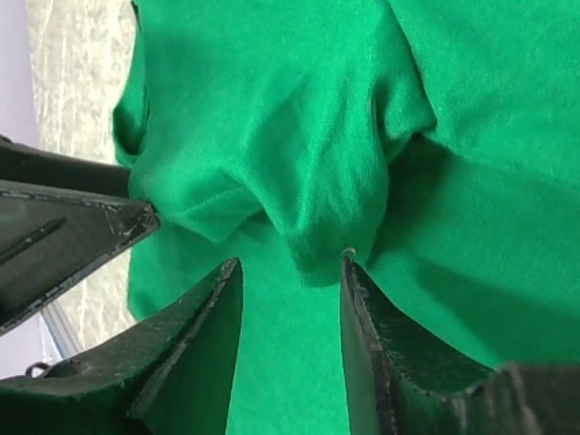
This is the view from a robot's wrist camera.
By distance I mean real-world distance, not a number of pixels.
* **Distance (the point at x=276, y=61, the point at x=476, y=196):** 3 inches
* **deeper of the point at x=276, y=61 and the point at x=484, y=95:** The point at x=276, y=61
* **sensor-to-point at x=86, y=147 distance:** 16 inches
